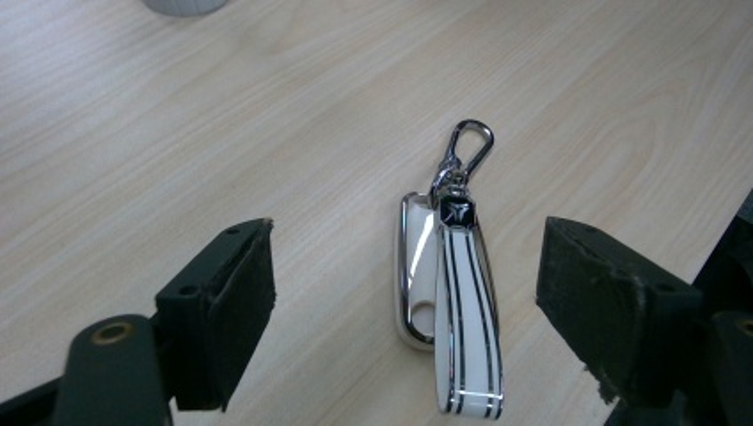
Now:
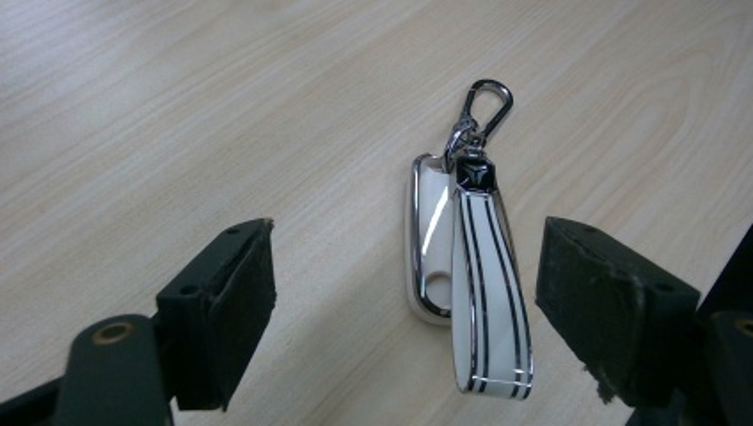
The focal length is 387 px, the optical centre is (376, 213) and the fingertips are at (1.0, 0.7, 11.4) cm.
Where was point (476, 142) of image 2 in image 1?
[459, 180]
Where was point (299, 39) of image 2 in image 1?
[297, 82]
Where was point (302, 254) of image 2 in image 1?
[300, 285]
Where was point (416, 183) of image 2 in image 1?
[404, 219]
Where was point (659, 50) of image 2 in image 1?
[628, 91]
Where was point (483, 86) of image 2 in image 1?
[467, 125]
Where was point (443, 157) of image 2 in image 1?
[429, 194]
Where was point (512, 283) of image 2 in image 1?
[487, 313]
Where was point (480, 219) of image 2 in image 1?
[460, 253]
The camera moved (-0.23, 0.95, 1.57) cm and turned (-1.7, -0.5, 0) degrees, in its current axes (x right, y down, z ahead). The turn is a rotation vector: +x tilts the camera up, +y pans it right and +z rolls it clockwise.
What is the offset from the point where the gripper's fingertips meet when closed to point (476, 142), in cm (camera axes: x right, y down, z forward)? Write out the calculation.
Same point in image 1: (459, 180)
Lens distortion: small
Without the rotation = (459, 180) rotated by (1.7, 0.5, 0) degrees = (463, 168)
Shift in y = 168 - 142 = 26 px
Pixels from centre = 168 - 213 = -45 px
Depth = (focal length × move down - pixels from centre × move ahead) / shift = (387 × 0.95 - (-45) × 1.57) / 26 = (367.65 - (-70.65)) / 26 = 438.3 / 26 = 16.9 cm
Right of the camera = (x - centre x) × depth / focal length = (476 - 376) × 16.9 / 387 = 4.4 cm
Down from the camera = (y - centre y) × depth / focal length = (142 - 213) × 16.9 / 387 = -3.1 cm
From the fingertips = (right, down, depth) - fingertips = (4.4, -3.1, 16.9) - (1.0, 0.7, 11.4) = (3.4, -3.8, 5.5) cm
Between the fingers? no
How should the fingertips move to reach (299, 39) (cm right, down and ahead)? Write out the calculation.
Same point in image 1: (297, 82)
Lens distortion: small
Without the rotation = (297, 82) rotated by (1.7, 0.5, 0) degrees = (300, 69)
Shift in y = 69 - 39 = 30 px
Pixels from centre = 69 - 213 = -144 px
Depth = (focal length × move down - pixels from centre × move ahead) / shift = (387 × 0.95 - (-144) × 1.57) / 30 = (367.65 - (-226.08)) / 30 = 593.73 / 30 = 19.8 cm
Right of the camera = (x - centre x) × depth / focal length = (299 - 376) × 19.8 / 387 = -3.9 cm
Down from the camera = (y - centre y) × depth / focal length = (39 - 213) × 19.8 / 387 = -8.9 cm
From the fingertips = (right, down, depth) - fingertips = (-3.9, -8.9, 19.8) - (1.0, 0.7, 11.4) = (-4.9, -9.6, 8.4) cm
Between the fingers? no
